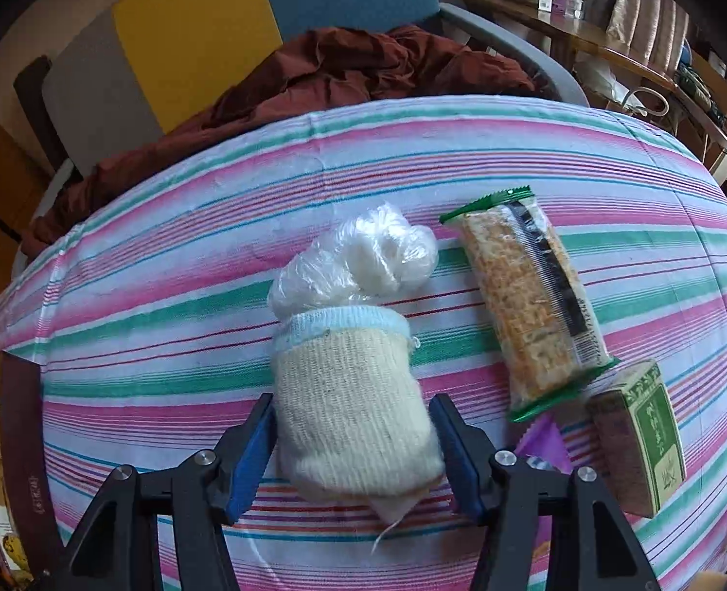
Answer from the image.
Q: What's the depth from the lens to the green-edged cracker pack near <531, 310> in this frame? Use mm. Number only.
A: 113
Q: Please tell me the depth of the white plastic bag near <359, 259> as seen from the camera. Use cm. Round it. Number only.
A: 12
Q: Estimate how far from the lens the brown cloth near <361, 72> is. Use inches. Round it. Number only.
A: 13
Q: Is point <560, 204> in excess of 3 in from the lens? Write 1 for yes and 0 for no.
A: 1
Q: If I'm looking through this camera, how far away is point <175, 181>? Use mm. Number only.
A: 217
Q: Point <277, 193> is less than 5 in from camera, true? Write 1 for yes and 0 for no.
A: 0
